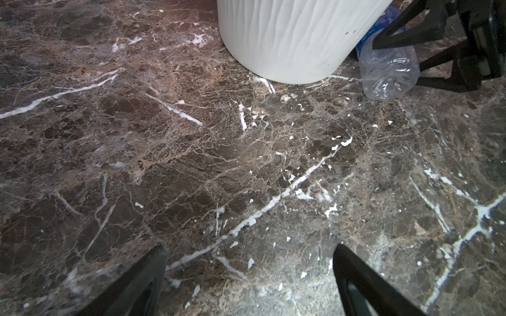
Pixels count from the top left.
Where in the image do you see the bin, and how far from the camera (in cm)?
(287, 41), 19.8 cm

